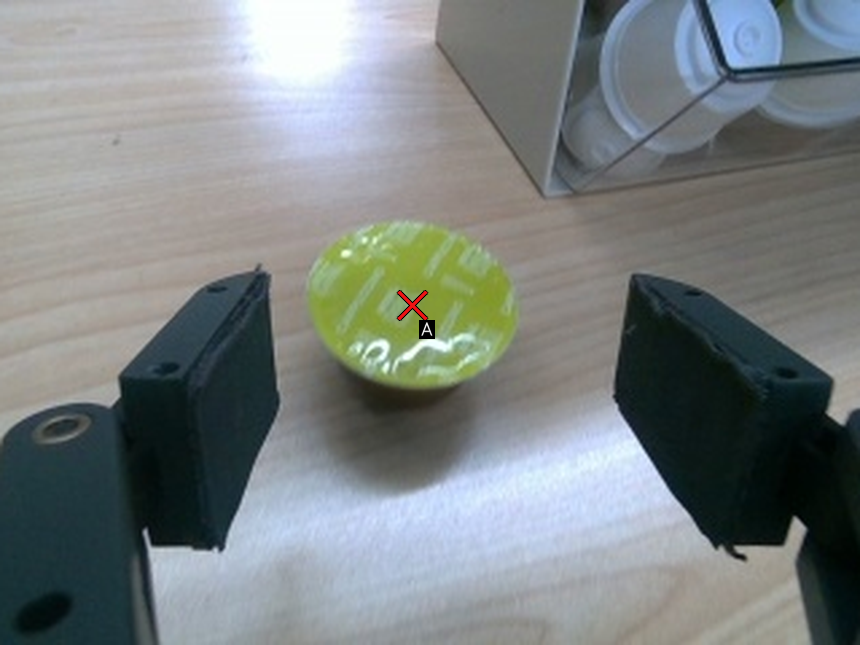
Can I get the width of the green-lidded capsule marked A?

5 cm

